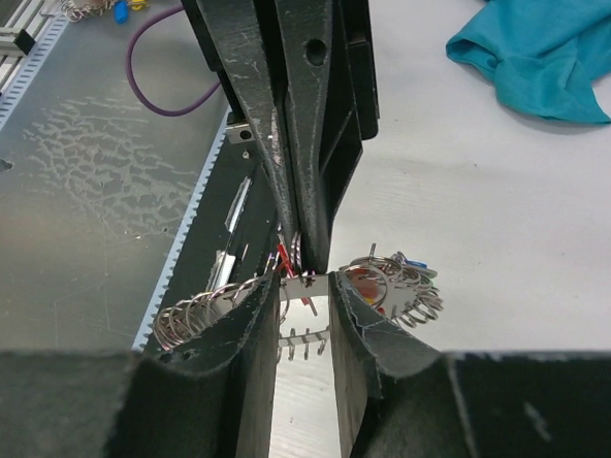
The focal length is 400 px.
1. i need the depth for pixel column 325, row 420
around 37.1 cm
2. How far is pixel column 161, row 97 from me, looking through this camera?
around 56.4 cm
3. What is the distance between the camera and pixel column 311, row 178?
around 14.8 cm
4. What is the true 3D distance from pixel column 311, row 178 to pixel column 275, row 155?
around 1.6 cm
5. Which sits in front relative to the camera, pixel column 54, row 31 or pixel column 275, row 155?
pixel column 275, row 155
